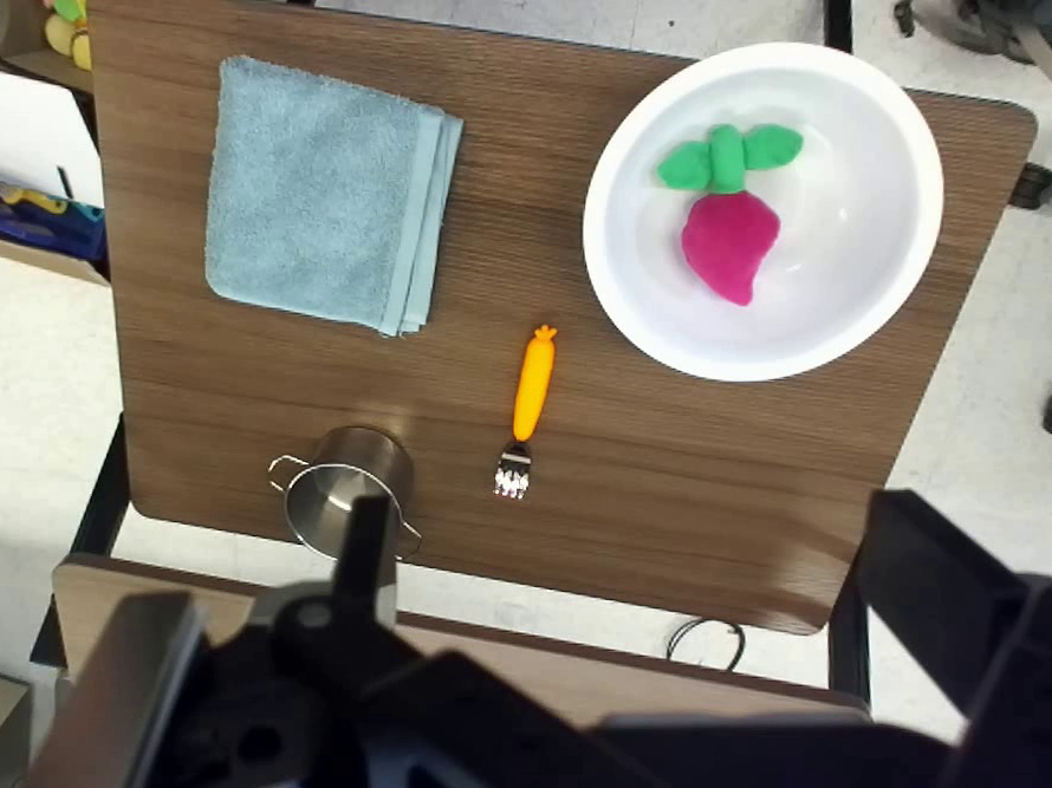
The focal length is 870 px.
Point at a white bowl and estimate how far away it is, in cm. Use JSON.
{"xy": [863, 273], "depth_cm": 54.8}
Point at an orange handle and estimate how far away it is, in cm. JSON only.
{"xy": [534, 384], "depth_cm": 65.7}
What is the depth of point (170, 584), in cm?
63.4
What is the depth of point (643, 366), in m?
0.658
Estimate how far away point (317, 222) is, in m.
0.607
